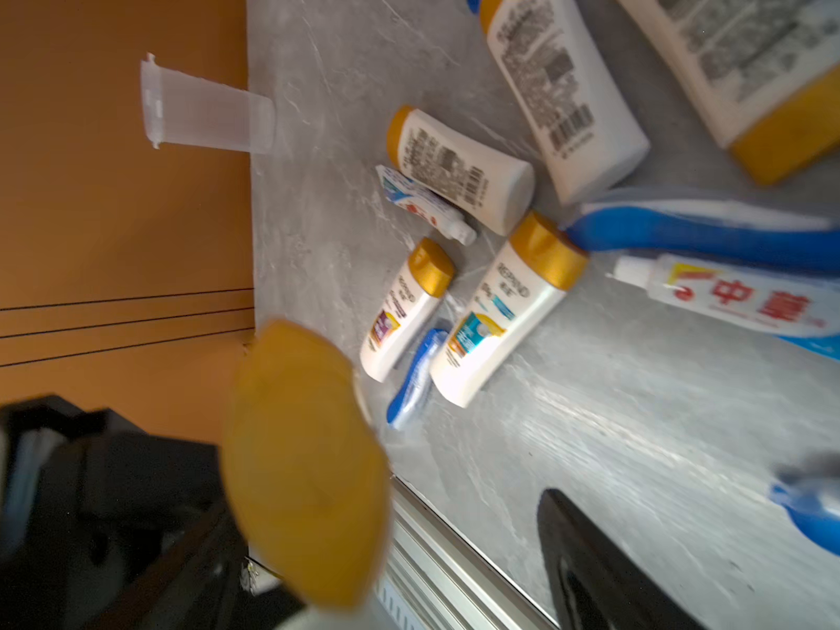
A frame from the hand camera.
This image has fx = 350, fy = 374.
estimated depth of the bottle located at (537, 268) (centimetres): 18.1
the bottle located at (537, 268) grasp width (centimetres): 3.6
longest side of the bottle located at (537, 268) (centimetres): 11.8
